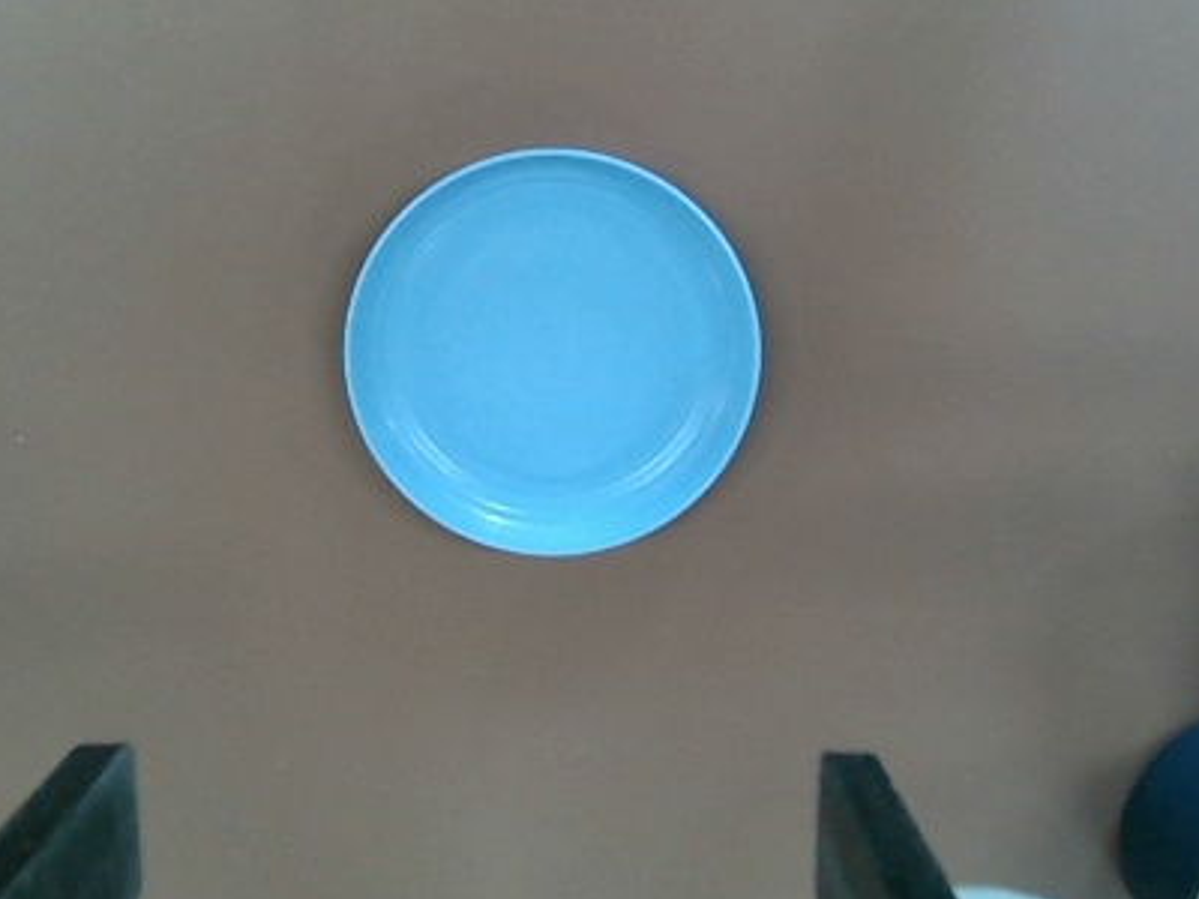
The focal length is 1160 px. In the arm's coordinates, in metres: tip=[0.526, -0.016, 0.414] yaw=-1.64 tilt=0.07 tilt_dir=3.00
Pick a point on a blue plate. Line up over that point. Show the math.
Blue plate: at (553, 355)
Spot straight below the gripper: (539, 322)
Error right in the image ≈ 0.006 m
Error up in the image ≈ -0.018 m
Image right, in the arm's axes = (cos(yaw), sin(yaw)) = (cos(-1.64), sin(-1.64)) = (-0.069, -0.998)
Image up, in the arm's axes = (-sin(yaw), cos(yaw)) = (0.998, -0.069)
Move = error right × image right + error up × image up = 0.006 × (-0.069, -0.998) + (-0.018) × (0.998, -0.069) = (-0.018, -0.005) m
Target = tip + move = (0.526, -0.016) + (-0.018, -0.005) = (0.508, -0.021) m
Length of the move = √((-0.018)² + (-0.005)²) = 0.019 m
Lined up before the move (within 0.02 m)? 0.019 < 0.02, so yes
